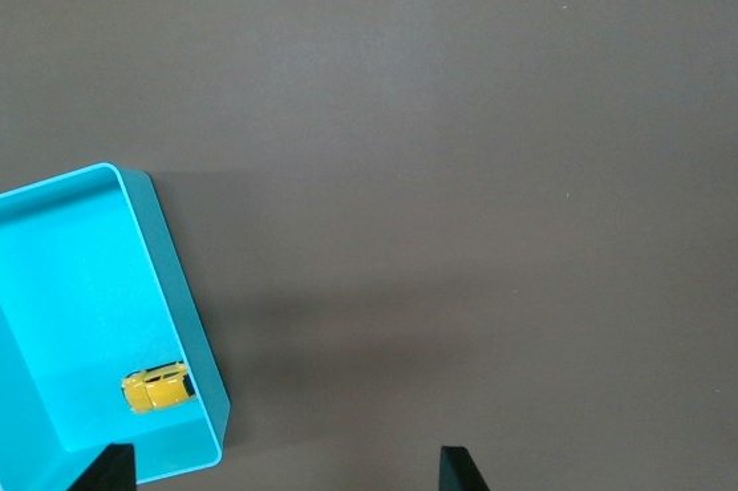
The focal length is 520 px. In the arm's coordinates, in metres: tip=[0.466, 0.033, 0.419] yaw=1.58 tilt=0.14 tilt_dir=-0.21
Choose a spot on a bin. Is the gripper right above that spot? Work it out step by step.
Bin: at (179, 296)
Spot straight below the gripper: (324, 230)
Offset right in the image ≈ -0.156 m
Offset up in the image ≈ -0.061 m
Image right, in the arm's axes = (cos(yaw), sin(yaw)) = (cos(1.58), sin(1.58)) = (-0.009, 1.000)
Image up, in the arm's axes = (-sin(yaw), cos(yaw)) = (-1.000, -0.009)
Move = offset right × image right + offset up × image up = -0.156 × (-0.009, 1.000) + (-0.061) × (-1.000, -0.009) = (0.062, -0.155) m
Target = tip + move = (0.466, 0.033) + (0.062, -0.155) = (0.528, -0.122) m
Length of the move = √(0.062² + (-0.155)²) = 0.167 m
Lined up (within 0.02 m)? 0.167 ≥ 0.02, so no
